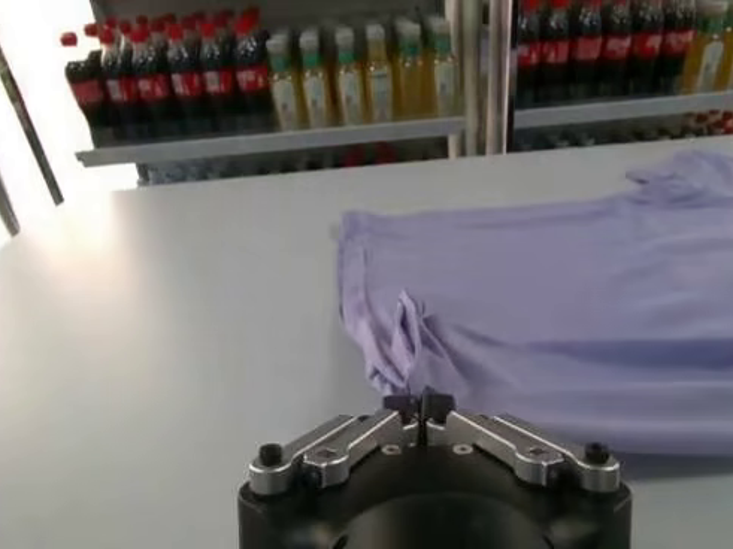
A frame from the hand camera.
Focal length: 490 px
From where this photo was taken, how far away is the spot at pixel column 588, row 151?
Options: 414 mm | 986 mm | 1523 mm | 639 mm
639 mm
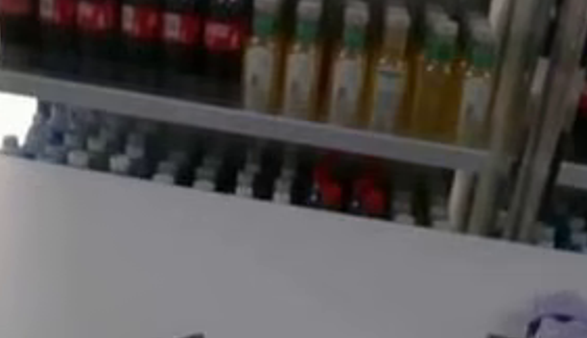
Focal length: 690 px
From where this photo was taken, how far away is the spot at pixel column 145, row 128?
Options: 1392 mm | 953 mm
1392 mm
